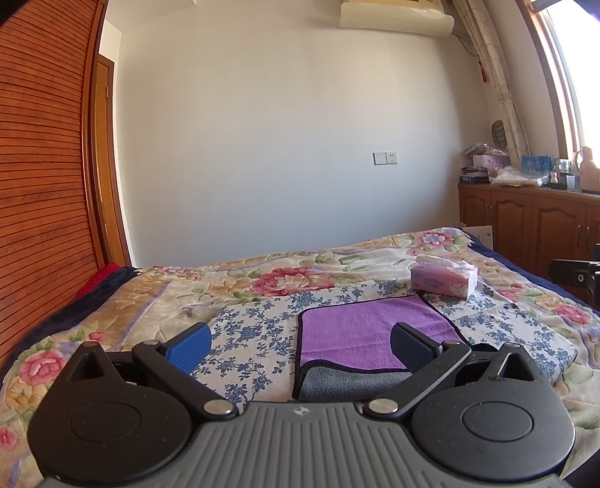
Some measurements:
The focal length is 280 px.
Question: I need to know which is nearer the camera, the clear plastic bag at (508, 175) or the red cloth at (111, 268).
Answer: the red cloth

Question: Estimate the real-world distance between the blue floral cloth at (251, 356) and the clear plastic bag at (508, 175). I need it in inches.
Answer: 67 inches

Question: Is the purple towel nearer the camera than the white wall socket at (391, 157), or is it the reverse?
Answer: the purple towel

